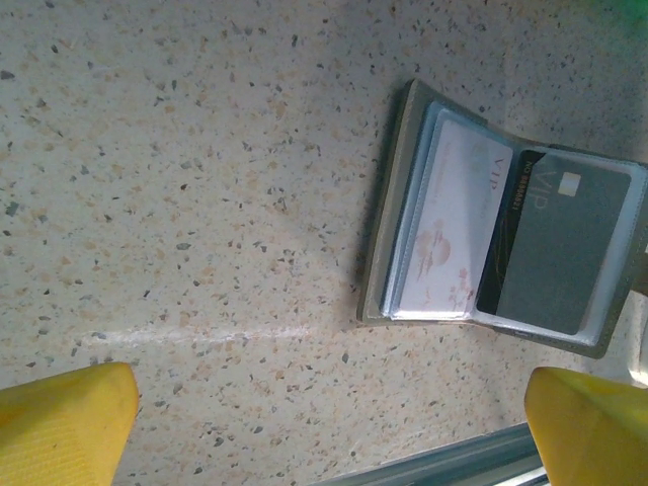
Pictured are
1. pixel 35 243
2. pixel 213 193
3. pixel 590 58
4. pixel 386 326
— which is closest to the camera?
pixel 35 243

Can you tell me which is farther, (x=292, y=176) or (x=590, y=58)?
(x=590, y=58)

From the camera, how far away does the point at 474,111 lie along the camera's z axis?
0.626 feet

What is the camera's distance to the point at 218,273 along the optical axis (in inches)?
5.58

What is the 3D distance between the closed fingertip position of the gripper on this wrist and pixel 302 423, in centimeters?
9.4

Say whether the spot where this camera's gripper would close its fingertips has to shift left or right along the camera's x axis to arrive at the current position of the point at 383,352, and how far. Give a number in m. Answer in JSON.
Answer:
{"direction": "right", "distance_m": 0.027}

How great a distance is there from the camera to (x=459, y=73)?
0.182 m

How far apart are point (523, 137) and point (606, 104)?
8.6 cm

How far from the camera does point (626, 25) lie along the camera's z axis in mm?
244

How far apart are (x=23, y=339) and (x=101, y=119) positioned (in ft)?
0.226

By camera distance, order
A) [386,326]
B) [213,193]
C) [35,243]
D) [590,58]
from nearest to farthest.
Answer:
[35,243] < [213,193] < [386,326] < [590,58]

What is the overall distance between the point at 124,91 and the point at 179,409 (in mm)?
110

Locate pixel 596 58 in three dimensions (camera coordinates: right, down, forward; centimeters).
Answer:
(16.4, -11.1, 23.5)

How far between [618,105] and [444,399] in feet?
0.727

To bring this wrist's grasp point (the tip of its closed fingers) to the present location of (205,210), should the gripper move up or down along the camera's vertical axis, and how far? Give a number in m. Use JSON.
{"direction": "up", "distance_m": 0.045}

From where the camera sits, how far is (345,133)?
6.19 inches

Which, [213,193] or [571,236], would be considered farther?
[571,236]

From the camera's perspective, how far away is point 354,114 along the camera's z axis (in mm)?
158

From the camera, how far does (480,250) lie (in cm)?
19.8

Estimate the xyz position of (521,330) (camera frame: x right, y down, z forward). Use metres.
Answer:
(0.105, 0.047, 0.208)

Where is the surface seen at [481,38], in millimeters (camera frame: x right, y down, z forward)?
(74, -96, 185)

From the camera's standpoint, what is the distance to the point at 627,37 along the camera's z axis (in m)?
0.247

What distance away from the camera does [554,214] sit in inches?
7.75

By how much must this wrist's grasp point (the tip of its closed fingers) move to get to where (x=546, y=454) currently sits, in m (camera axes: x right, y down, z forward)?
(0.047, 0.012, -0.008)

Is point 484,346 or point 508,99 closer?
point 508,99

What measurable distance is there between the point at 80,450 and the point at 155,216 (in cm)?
7.2

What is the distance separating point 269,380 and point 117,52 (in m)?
0.127
